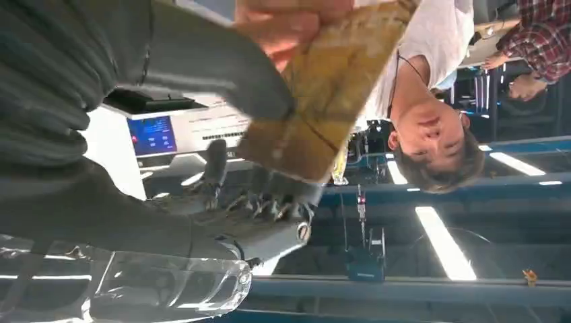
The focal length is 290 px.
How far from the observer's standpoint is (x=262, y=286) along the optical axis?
2.54 meters

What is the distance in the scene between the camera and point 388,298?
2243 millimetres

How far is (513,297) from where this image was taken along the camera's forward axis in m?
2.04

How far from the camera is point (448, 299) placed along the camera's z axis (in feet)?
7.07

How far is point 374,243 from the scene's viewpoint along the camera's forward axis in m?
2.11

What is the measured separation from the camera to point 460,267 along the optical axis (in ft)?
7.84

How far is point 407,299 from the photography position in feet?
7.26

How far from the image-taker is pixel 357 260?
2139 millimetres
